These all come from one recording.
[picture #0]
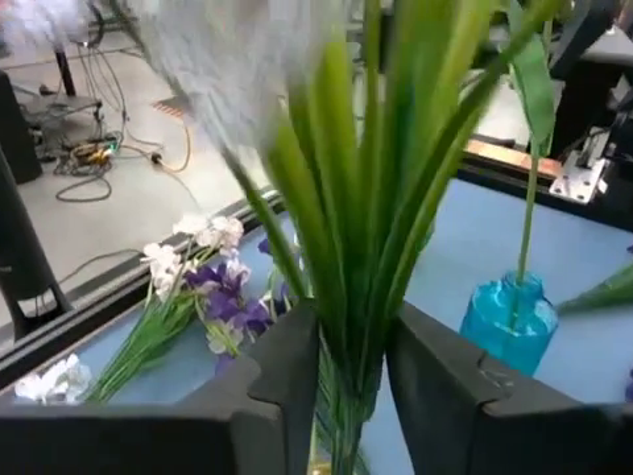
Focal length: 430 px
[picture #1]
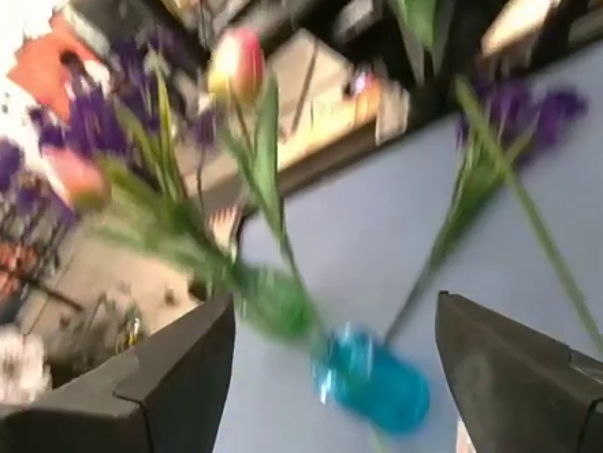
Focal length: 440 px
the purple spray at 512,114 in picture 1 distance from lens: 0.444 m
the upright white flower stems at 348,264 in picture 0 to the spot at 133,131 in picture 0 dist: 3.226 m
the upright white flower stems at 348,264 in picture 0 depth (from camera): 0.100 m
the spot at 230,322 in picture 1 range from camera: 0.097 m
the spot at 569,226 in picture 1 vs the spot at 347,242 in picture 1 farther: the spot at 347,242 in picture 1
